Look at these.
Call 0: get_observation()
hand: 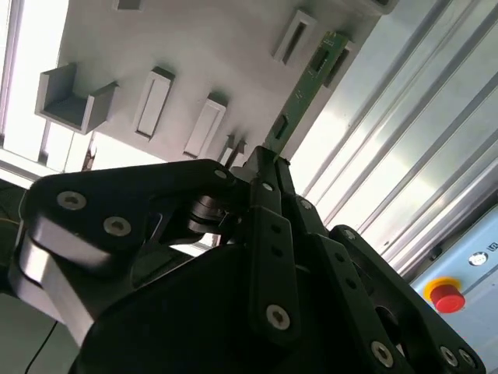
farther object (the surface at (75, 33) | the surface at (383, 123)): The surface at (383, 123).
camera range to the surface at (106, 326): 6 centimetres.
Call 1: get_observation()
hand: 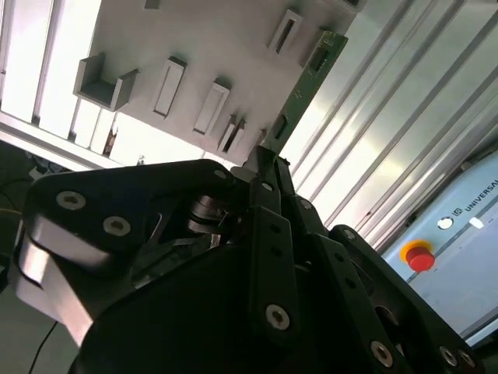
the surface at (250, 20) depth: 28 centimetres.
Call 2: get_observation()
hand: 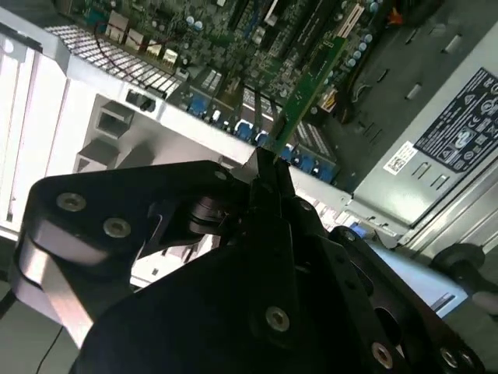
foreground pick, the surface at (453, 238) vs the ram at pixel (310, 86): The ram at pixel (310, 86).
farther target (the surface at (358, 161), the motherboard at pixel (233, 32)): The motherboard at pixel (233, 32).
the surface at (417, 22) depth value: 26 centimetres.
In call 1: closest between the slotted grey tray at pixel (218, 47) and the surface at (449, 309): The slotted grey tray at pixel (218, 47).
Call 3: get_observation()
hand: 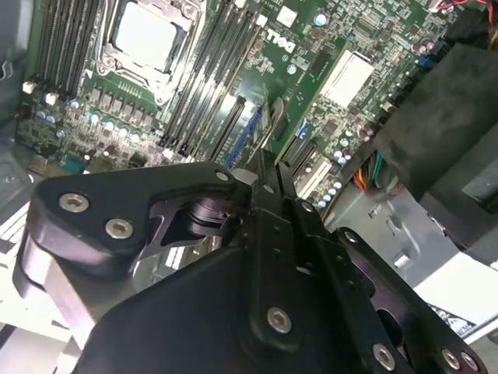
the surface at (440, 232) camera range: 20 centimetres.
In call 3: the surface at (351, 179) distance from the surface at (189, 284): 26 centimetres.
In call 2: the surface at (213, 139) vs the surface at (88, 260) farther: The surface at (213, 139).
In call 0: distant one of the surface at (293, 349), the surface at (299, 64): The surface at (299, 64).
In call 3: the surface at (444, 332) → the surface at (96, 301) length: 10 centimetres.
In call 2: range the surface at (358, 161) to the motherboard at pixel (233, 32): 19 centimetres.
